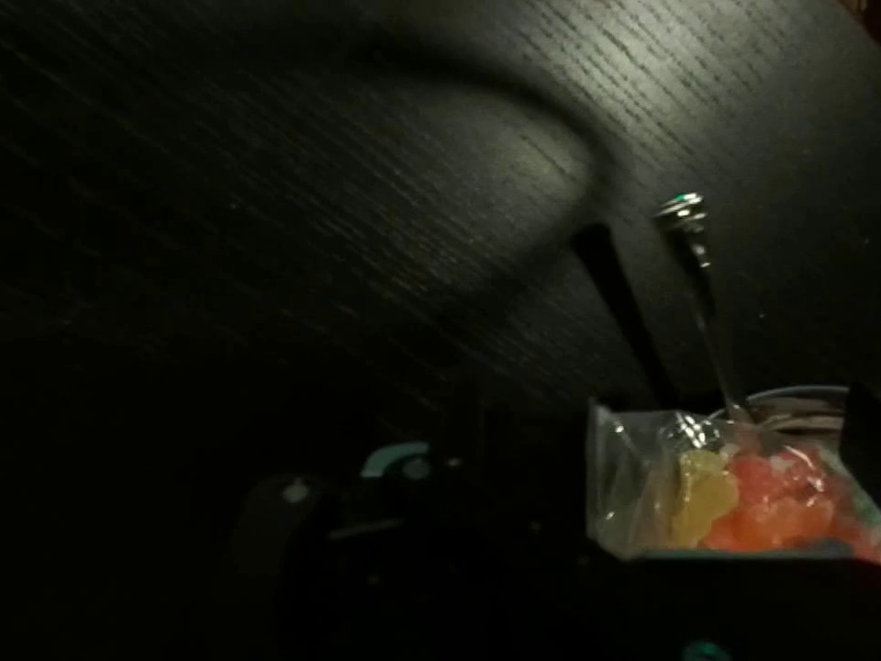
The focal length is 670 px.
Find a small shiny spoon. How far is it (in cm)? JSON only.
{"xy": [680, 218], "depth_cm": 23.5}
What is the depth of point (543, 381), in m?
0.236
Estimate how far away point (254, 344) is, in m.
0.211
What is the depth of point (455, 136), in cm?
21.4
